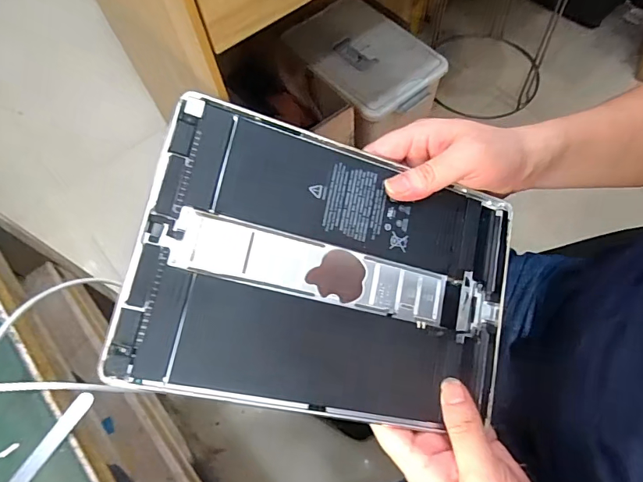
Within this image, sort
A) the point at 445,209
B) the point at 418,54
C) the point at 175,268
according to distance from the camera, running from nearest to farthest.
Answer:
the point at 175,268
the point at 445,209
the point at 418,54

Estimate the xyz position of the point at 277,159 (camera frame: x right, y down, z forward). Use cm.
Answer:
(-2.8, -5.3, 28.4)

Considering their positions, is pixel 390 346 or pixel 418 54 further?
pixel 418 54

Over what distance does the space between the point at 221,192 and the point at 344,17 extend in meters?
1.108

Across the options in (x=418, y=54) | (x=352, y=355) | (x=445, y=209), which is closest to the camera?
(x=352, y=355)

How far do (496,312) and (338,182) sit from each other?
0.151 meters

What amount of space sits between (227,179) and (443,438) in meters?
0.217

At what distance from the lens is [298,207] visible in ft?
0.923

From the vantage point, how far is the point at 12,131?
1342 mm

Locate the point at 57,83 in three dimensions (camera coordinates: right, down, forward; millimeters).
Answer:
(-812, -486, 1374)

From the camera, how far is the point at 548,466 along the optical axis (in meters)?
0.375

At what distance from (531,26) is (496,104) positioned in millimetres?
302

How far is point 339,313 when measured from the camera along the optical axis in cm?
28.4

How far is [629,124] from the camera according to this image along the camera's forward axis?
34.2cm

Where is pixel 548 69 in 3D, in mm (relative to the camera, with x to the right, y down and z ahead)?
(676, -510, 1286)

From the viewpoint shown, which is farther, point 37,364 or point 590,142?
point 590,142

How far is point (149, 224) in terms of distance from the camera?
0.830 feet

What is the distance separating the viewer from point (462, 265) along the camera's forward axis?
316 mm

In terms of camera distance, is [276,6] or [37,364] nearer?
[37,364]

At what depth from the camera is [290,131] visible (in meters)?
0.286

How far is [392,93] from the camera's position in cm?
108.2

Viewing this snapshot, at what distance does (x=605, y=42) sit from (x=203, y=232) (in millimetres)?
1497

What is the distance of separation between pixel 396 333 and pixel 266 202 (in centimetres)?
12.3
